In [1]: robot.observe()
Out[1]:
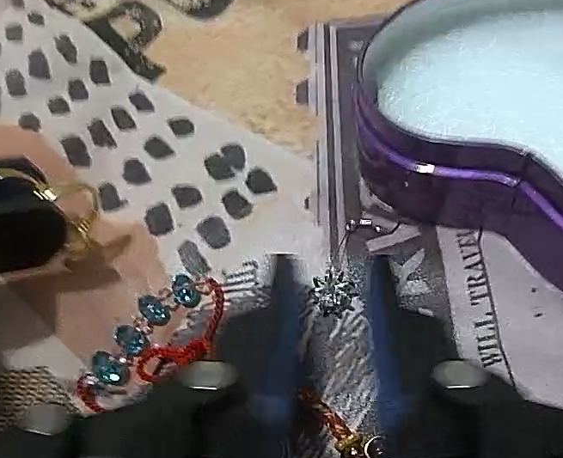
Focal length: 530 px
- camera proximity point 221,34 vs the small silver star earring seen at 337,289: The small silver star earring seen at 337,289.
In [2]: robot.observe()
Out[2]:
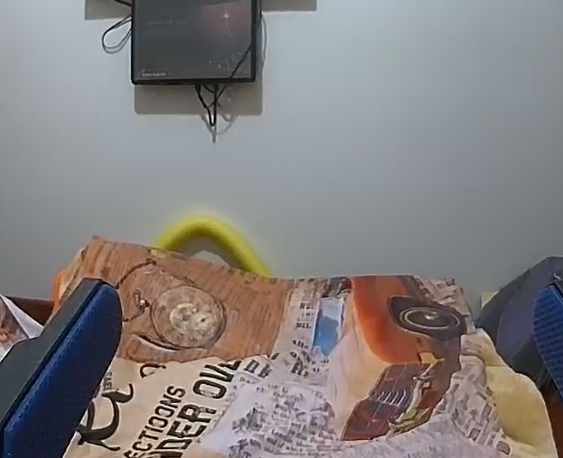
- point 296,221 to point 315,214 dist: 6.5 centimeters.
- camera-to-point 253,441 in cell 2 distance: 55.0 centimeters.
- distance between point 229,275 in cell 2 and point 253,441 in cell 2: 60.8 centimeters.
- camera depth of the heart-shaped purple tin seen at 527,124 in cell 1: 12.6 centimeters.
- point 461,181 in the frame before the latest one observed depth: 11.8 centimeters.
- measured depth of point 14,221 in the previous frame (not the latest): 10.7 centimeters.
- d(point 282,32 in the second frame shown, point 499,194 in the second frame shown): 88.6 centimeters.
